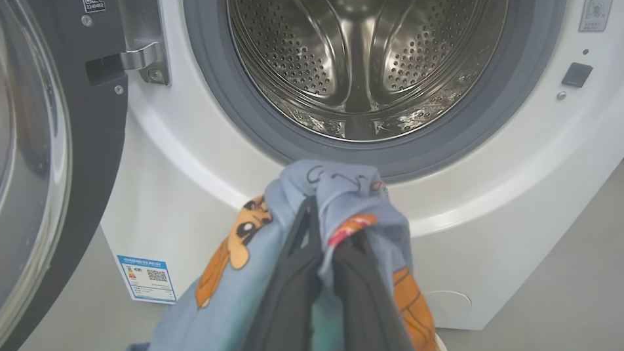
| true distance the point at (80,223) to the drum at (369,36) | 50 cm |
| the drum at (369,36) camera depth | 55 cm |
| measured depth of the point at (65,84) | 20 cm |
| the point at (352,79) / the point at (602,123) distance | 40 cm |
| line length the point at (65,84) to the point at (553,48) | 37 cm |
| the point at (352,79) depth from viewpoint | 60 cm |
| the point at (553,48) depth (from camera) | 26 cm |
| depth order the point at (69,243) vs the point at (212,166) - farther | The point at (212,166) |
